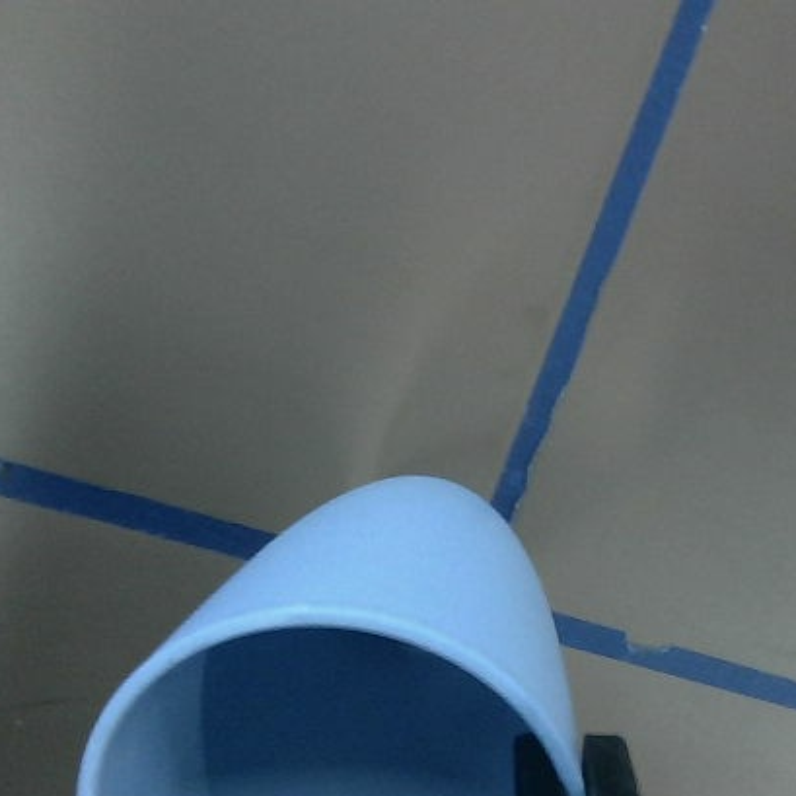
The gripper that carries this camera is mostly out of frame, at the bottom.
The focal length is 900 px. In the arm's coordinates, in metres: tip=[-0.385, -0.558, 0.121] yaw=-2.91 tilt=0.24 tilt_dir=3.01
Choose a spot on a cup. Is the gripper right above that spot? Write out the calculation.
Cup: at (325, 721)
Going straight down, the gripper lands at: (449, 583)
Offset right in the picture ≈ -0.041 m
Offset up in the picture ≈ -0.008 m
Picture right, in the arm's axes = (cos(yaw), sin(yaw)) = (cos(-2.91), sin(-2.91)) = (-0.973, -0.230)
Picture up, in the arm's axes = (-sin(yaw), cos(yaw)) = (0.230, -0.973)
Move = offset right × picture right + offset up × picture up = -0.041 × (-0.973, -0.230) + (-0.008) × (0.230, -0.973) = (0.038, 0.017) m
Goal = tip + move = (-0.385, -0.558) + (0.038, 0.017) = (-0.347, -0.541) m
Length of the move = √(0.038² + 0.017²) = 0.042 m
Lined up (within 0.02 m)? 0.042 ≥ 0.02, so no
